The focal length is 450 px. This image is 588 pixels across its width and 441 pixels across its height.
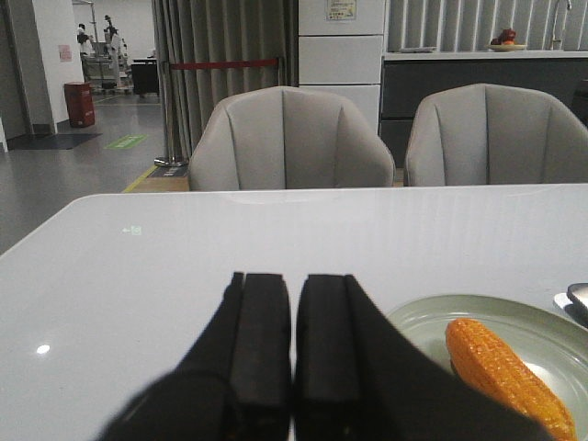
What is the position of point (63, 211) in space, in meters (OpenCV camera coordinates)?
(-0.371, 0.019, 0.730)

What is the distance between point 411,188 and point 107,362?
0.624m

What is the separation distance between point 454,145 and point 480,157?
0.272 ft

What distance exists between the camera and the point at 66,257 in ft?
1.925

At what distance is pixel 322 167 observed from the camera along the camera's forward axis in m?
1.119

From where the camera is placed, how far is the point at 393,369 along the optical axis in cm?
7.4

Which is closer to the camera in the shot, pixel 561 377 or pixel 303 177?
pixel 561 377

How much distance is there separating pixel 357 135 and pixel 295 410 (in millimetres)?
1032

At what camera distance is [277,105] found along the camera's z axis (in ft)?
3.713

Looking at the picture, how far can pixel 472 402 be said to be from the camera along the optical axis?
2.65 inches

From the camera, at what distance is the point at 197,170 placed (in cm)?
99.6

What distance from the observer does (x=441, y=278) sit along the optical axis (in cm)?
53.7

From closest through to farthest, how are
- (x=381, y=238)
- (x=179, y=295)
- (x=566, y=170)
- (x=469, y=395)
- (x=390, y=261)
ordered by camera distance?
(x=469, y=395)
(x=179, y=295)
(x=390, y=261)
(x=381, y=238)
(x=566, y=170)

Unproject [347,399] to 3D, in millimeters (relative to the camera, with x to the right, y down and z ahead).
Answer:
(9, 33, 76)

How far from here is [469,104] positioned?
3.799 feet

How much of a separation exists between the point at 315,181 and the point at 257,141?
17.4 centimetres

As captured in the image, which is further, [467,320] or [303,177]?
[303,177]

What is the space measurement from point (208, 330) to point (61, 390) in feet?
1.181

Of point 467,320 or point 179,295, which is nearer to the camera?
point 467,320

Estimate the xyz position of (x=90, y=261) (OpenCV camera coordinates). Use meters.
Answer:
(-0.262, 0.079, 0.582)

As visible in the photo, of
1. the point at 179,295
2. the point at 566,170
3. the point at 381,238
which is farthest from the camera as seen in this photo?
the point at 566,170

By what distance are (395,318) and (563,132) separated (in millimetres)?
909

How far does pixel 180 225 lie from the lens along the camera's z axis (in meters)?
0.701
